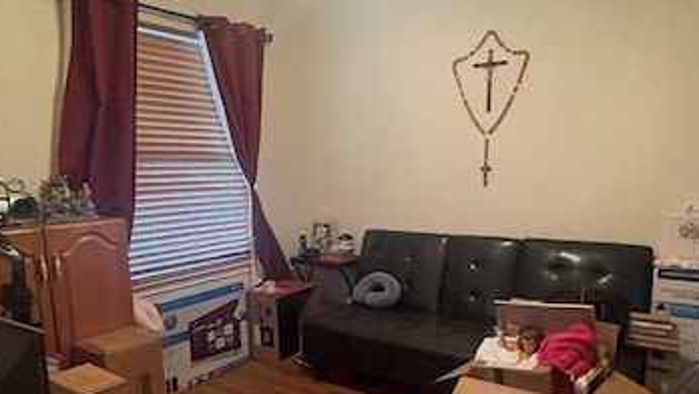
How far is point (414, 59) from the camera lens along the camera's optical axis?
11.7ft

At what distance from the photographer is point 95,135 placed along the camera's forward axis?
9.27 ft

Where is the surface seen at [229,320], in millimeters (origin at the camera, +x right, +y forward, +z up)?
(-807, 3530, -844)

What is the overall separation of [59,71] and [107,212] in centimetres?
73

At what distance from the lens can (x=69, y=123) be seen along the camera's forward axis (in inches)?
109

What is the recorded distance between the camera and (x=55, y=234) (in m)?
2.37

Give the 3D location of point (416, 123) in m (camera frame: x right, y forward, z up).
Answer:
(0.44, 3.56, 0.46)

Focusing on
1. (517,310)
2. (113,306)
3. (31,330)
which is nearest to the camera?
(31,330)

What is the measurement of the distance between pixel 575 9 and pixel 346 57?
1497 millimetres

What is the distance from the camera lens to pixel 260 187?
152 inches

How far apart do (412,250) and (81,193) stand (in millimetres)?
1918

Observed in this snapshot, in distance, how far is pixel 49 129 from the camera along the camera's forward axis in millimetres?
2755

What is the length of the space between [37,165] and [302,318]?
183 cm

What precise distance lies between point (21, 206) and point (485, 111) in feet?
8.21

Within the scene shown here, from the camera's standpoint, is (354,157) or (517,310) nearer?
(517,310)

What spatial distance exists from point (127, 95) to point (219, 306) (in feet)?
4.61

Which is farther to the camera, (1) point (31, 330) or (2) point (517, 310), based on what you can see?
(2) point (517, 310)

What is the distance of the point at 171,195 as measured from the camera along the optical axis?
130 inches

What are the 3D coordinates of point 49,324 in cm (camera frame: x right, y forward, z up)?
(-134, 234, -58)

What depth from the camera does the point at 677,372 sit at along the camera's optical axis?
251cm

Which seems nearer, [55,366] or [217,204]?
[55,366]

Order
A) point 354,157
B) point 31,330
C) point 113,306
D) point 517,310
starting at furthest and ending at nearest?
1. point 354,157
2. point 113,306
3. point 517,310
4. point 31,330

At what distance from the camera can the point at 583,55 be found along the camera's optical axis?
117 inches
